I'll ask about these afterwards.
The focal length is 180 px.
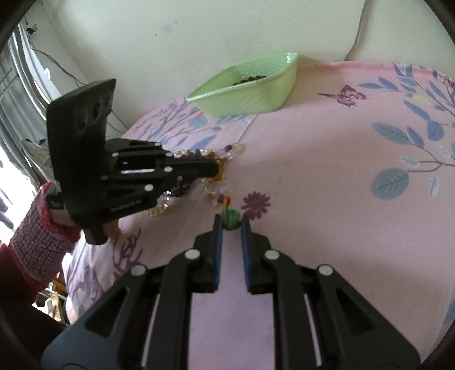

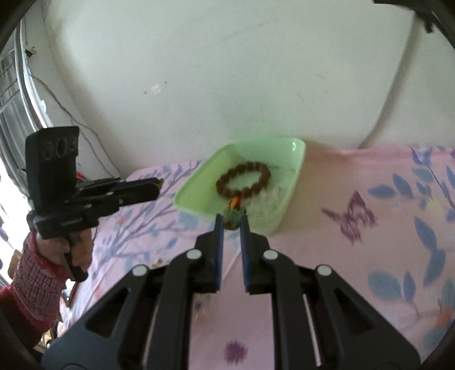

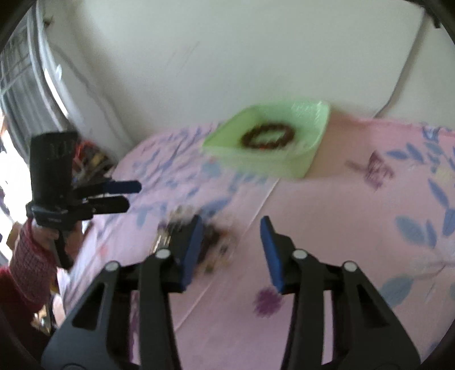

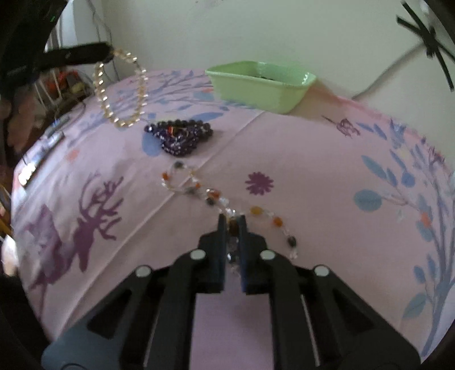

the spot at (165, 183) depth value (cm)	16.1
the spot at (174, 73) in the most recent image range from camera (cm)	46.7
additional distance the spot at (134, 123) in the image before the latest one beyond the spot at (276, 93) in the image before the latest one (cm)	35.2
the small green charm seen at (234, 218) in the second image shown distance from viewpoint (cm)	12.3
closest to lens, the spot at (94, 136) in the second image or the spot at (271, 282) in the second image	spot at (271, 282) in the second image
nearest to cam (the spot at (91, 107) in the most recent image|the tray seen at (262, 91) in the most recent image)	tray seen at (262, 91) in the most recent image
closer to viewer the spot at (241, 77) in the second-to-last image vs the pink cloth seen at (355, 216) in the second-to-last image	pink cloth seen at (355, 216) in the second-to-last image
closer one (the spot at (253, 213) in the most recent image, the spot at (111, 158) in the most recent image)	spot at (253, 213) in the most recent image
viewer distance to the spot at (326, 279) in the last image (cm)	5.8
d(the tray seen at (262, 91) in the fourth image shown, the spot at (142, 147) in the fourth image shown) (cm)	18.3
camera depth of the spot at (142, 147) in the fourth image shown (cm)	20.1
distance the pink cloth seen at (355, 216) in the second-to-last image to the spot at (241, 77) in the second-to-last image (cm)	31.2
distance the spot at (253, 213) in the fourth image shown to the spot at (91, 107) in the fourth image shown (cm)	55.0
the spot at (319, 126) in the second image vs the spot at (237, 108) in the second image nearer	spot at (319, 126) in the second image
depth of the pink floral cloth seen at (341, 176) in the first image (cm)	12.1
